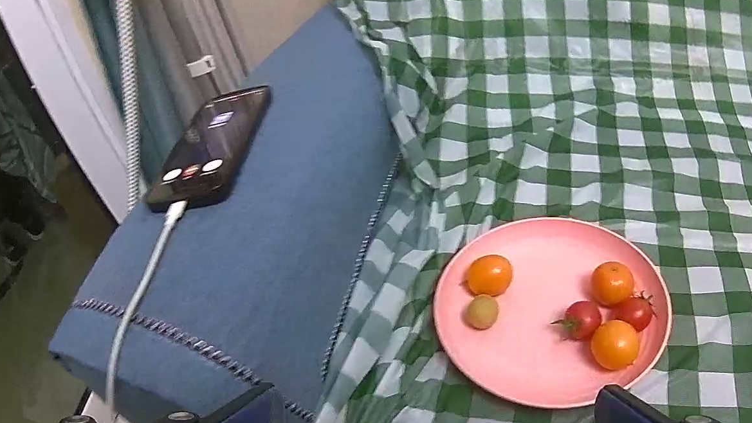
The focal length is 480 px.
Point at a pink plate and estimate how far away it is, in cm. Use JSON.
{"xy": [524, 360], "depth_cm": 37.4}
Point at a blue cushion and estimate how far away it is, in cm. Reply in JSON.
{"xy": [246, 297], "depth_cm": 29.0}
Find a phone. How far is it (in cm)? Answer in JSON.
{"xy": [199, 172], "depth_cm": 32.5}
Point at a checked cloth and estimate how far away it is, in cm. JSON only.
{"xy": [678, 47], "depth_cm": 58.1}
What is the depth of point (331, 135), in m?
0.410
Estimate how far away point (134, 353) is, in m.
0.238
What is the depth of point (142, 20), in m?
0.618
